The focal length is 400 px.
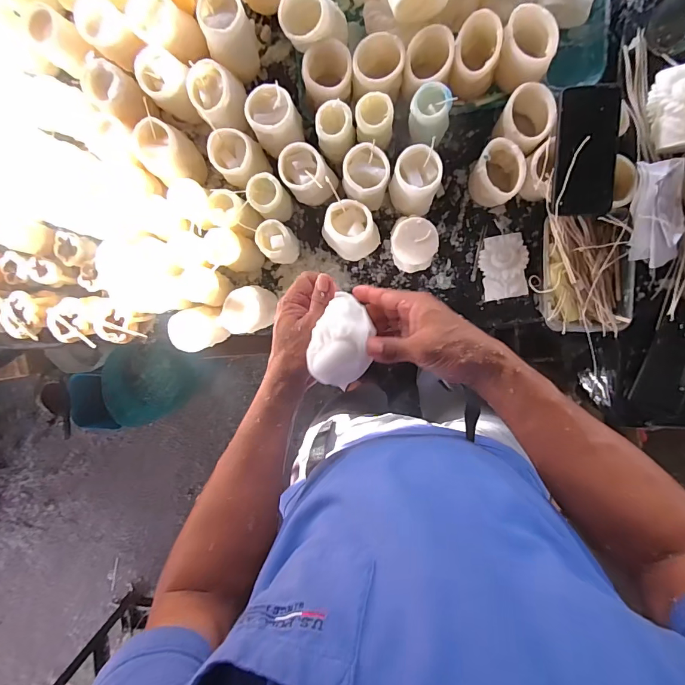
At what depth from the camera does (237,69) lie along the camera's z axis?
575mm

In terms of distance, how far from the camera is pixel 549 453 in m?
0.376

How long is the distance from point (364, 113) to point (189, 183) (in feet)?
0.868

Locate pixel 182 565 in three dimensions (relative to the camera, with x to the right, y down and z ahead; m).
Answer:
(-0.146, 0.202, 0.363)

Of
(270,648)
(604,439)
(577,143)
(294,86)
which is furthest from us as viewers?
(294,86)

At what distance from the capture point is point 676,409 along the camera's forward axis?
0.580 metres

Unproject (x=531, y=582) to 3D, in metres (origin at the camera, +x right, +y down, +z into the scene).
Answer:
(0.106, 0.135, 0.224)

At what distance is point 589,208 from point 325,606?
548mm

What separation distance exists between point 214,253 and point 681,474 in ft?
5.274

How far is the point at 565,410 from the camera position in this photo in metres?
0.363

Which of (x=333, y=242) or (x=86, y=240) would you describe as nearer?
(x=333, y=242)

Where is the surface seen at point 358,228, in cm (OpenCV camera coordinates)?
(2.2, -15.9, 55.7)

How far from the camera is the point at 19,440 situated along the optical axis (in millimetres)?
1421

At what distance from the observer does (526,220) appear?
0.612 m

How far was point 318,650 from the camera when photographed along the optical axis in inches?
7.92

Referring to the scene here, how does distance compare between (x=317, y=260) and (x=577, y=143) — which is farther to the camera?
(x=317, y=260)

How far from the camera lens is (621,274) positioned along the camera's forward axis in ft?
1.809

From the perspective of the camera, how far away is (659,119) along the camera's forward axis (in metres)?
0.506

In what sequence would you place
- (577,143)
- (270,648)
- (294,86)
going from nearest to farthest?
(270,648), (577,143), (294,86)

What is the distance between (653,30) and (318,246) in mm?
518

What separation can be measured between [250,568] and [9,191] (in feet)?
2.222

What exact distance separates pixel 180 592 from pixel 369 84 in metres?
0.627

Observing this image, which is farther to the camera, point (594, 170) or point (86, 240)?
point (86, 240)
